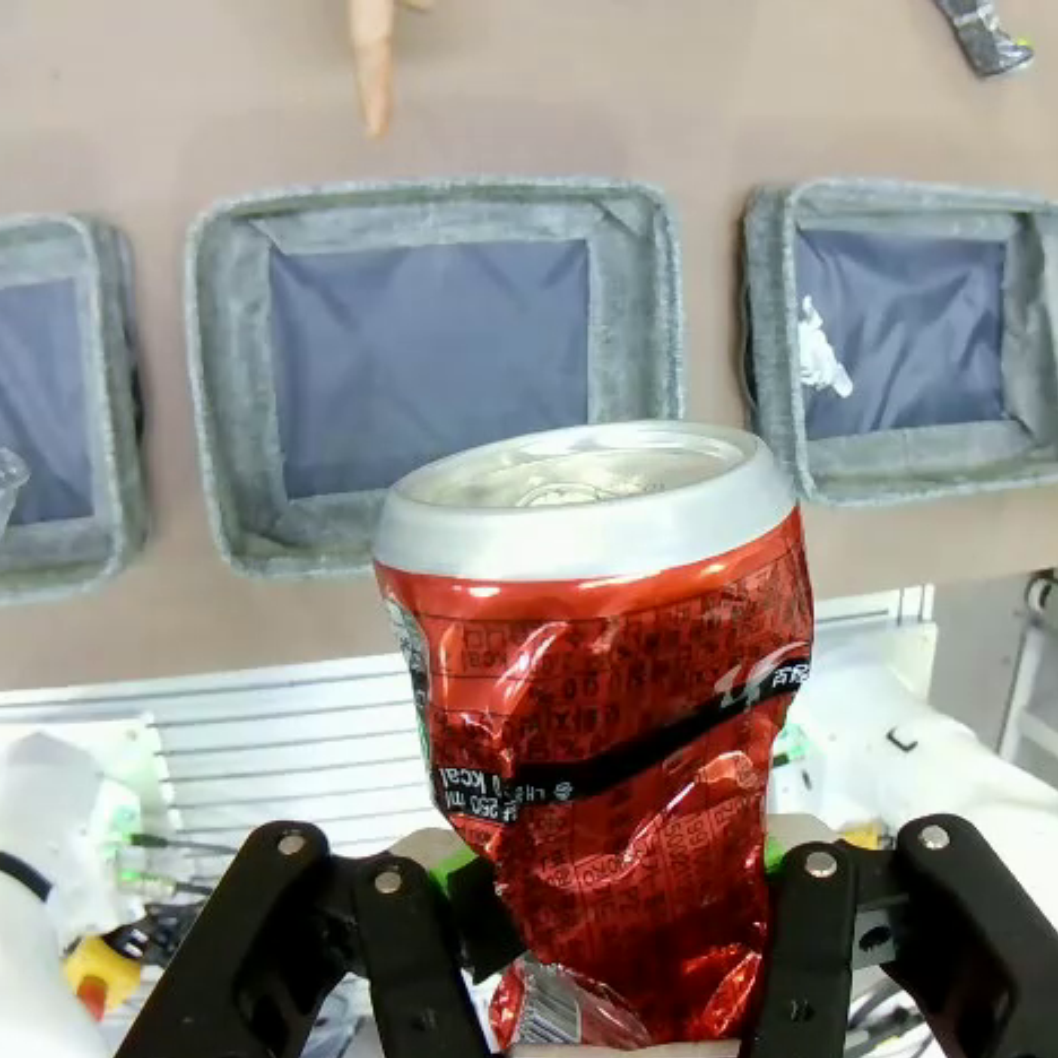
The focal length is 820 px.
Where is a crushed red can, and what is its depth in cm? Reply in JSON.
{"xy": [597, 704], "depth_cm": 10.3}
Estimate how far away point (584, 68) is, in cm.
48.7
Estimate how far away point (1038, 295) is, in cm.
56.4
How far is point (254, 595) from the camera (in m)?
0.534
